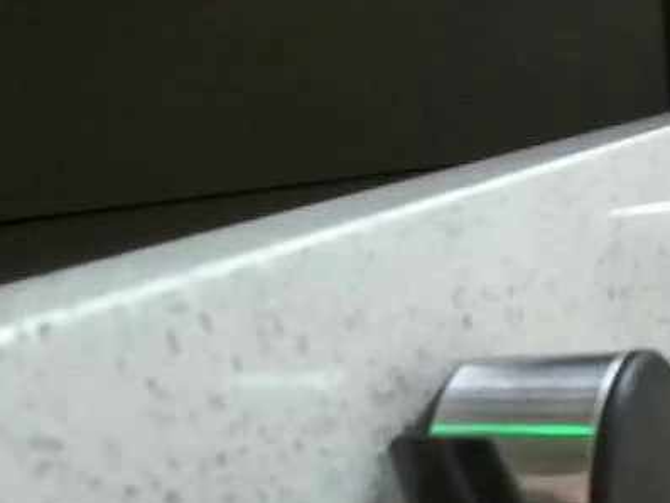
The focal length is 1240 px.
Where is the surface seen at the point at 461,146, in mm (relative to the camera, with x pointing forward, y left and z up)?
(615, -60, 50)

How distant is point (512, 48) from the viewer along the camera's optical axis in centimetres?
59.7

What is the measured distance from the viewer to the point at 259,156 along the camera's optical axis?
67.0 centimetres

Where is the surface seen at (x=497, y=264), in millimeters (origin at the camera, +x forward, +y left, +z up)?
(245, -31, -3)

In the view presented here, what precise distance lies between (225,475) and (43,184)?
0.616 metres

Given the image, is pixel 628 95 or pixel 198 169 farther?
pixel 198 169

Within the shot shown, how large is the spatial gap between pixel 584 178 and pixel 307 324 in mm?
137

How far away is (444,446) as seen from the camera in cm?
16.3

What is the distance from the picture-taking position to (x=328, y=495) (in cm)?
18.0

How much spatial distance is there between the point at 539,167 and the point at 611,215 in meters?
0.052

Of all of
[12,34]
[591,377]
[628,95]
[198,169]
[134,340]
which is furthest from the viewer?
[12,34]

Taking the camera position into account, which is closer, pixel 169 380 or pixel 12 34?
pixel 169 380

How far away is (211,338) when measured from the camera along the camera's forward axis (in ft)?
0.513

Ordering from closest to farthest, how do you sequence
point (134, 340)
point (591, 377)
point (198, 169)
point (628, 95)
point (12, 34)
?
point (134, 340) → point (591, 377) → point (628, 95) → point (198, 169) → point (12, 34)

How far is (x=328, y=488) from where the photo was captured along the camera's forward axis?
0.590ft

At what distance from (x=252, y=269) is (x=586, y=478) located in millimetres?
54

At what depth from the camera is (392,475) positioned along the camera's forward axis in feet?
0.518

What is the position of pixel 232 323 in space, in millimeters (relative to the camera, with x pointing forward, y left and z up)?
(161, 14, -9)

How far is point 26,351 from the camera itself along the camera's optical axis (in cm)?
12.6

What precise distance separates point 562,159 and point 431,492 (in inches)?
6.03

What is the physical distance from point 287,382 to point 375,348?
0.028 meters

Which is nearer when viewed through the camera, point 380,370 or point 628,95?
point 380,370

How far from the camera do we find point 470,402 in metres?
0.197
